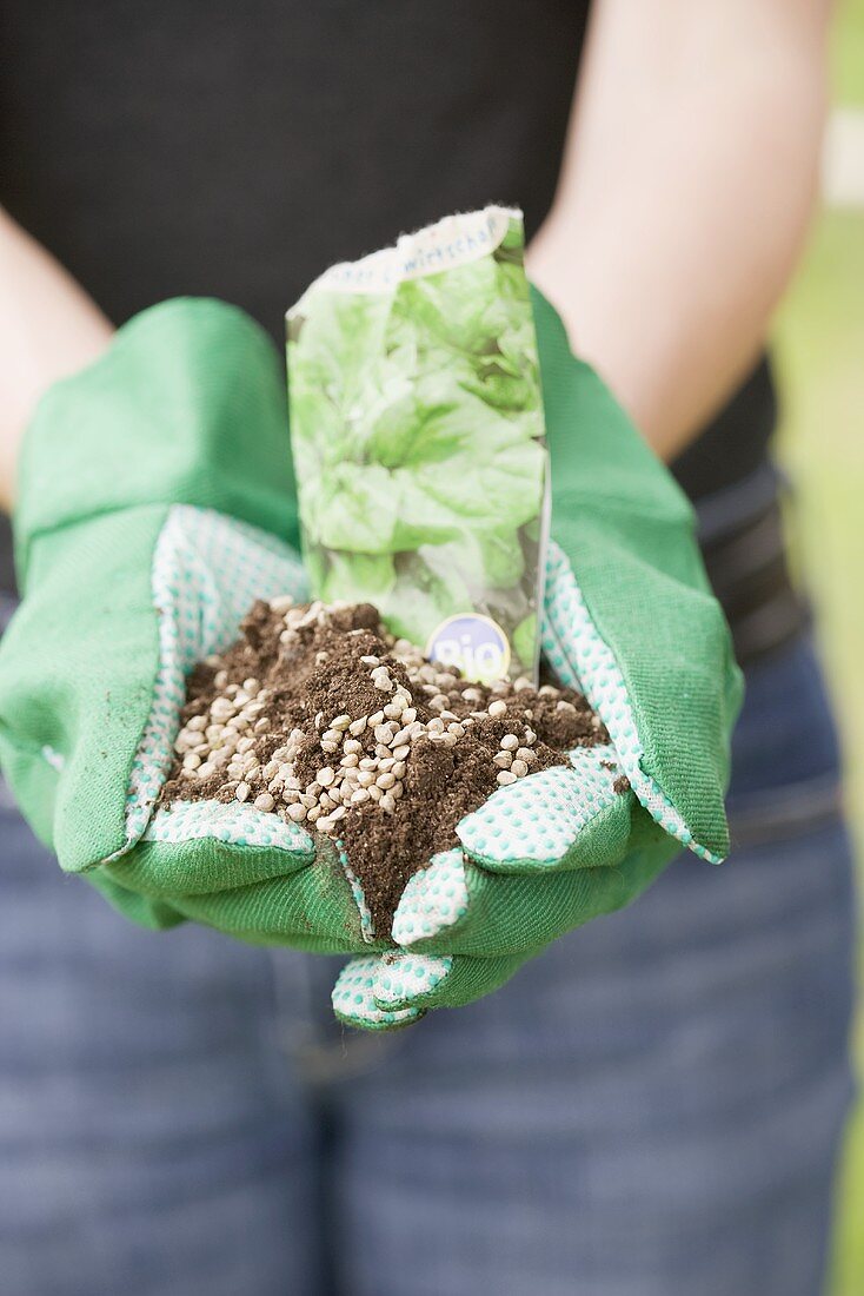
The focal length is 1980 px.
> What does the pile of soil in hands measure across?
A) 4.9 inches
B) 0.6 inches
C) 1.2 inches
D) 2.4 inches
A
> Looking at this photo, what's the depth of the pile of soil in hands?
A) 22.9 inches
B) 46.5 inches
A
